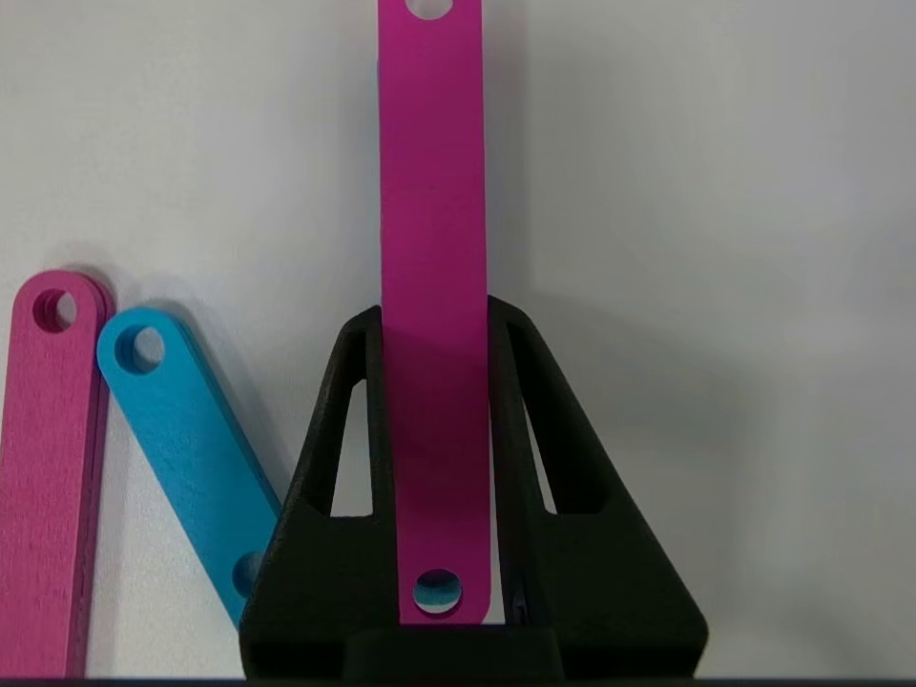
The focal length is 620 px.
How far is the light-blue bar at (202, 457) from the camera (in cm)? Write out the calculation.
Physical size ≈ 1.9 cm
Endpoints: (158, 481), (244, 436)
Size in pixels = √((244 − 158)² + (481 − 436)²) = 97 px
Depth = focal length × physical size ÷ size in pixels = 620 × 1.9 ÷ 97 = 12.1 cm
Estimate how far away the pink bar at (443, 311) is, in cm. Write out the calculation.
Physical size ≈ 1.9 cm
Endpoints: (381, 313), (487, 311)
Size in pixels = √((487 − 381)² + (313 − 311)²) = 106 px
Depth = focal length × physical size ÷ size in pixels = 620 × 1.9 ÷ 106 = 11.1 cm
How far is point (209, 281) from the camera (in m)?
0.131
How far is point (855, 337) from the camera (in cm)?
12.5
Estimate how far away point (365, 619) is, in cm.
7.0
